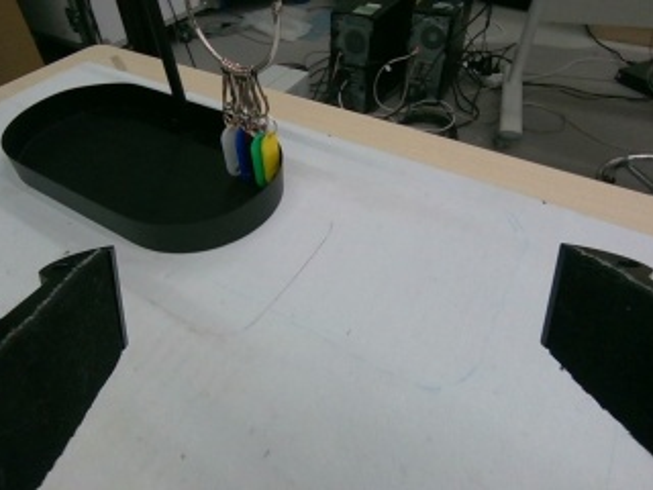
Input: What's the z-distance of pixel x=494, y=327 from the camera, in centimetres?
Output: about 28.7 centimetres
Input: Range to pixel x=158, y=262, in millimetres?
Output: about 318 millimetres
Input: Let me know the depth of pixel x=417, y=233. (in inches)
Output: about 13.5 inches
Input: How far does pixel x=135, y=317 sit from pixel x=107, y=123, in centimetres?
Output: about 26.7 centimetres
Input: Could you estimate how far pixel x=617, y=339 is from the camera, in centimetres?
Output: about 8.1 centimetres
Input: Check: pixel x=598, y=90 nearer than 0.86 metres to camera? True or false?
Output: false
